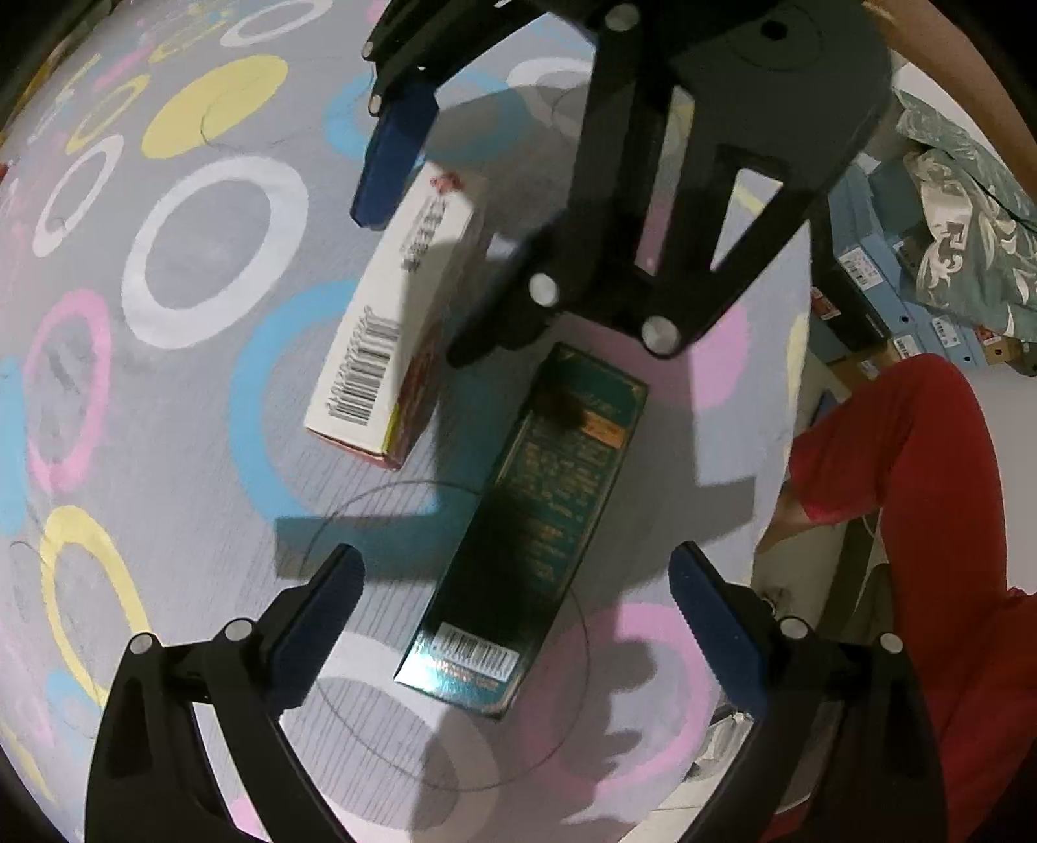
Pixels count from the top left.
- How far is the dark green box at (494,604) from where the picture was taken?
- roughly 11.6 centimeters
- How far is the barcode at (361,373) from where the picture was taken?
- roughly 10.4 centimeters
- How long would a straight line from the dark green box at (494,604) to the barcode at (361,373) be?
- roughly 7.9 centimeters
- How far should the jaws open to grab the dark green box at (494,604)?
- roughly 3.7 centimeters
